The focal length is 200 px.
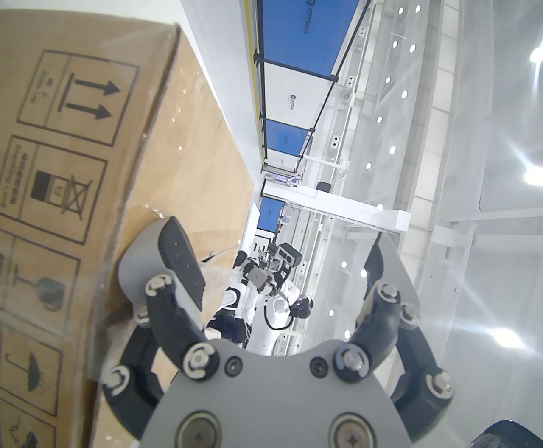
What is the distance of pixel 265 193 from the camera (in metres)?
8.244

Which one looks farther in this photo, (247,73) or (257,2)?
(247,73)

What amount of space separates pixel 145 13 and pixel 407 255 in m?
9.233

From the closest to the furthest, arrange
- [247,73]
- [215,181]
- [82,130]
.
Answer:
[82,130] → [215,181] → [247,73]

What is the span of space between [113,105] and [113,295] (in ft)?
0.270

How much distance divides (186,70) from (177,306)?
102mm

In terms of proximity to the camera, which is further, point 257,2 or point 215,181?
point 257,2

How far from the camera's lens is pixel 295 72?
271.0 centimetres

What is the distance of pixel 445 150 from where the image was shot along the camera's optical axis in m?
7.422

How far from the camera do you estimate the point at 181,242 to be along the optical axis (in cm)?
9.9

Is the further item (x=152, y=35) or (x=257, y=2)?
(x=257, y=2)

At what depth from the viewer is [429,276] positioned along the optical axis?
771.8 centimetres

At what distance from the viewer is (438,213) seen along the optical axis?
7.711 meters

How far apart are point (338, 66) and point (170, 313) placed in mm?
3216

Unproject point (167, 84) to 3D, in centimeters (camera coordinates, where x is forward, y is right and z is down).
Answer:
(8.8, -5.0, -6.4)

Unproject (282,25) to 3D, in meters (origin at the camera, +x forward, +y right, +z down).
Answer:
(2.093, 0.060, -2.176)

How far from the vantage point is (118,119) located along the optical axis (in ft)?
0.272

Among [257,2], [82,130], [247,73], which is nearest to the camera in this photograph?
[82,130]

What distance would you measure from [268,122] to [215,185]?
4.600 meters

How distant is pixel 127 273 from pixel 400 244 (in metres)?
9.081

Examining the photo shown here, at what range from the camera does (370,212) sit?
26.559 feet

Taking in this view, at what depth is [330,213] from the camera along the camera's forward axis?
8.217m

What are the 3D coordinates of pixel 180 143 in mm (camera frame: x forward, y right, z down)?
(100, -49, -41)
